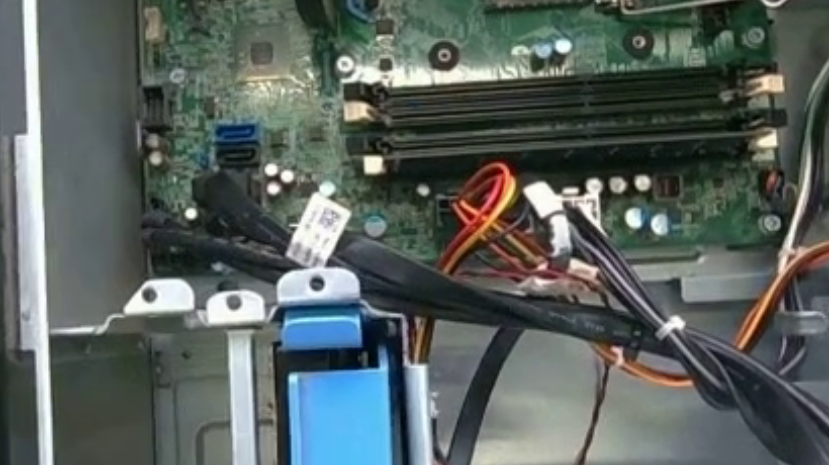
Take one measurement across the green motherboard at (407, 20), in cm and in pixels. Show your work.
Physical size ≈ 23.9 cm
Endpoints: (144, 25), (764, 15)
Apparent size = √((764 − 144)² + (25 − 15)²) = 620 px
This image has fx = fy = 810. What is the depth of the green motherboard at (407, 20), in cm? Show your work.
Depth = focal length × physical size ÷ apparent size = 810 × 23.9 ÷ 620 = 31.2 cm
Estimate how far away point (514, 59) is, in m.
0.310
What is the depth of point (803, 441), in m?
0.207
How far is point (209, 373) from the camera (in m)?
0.324
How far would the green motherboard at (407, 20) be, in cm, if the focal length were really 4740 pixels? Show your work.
Depth = focal length × physical size ÷ apparent size = 4740 × 23.9 ÷ 620 = 182.7 cm
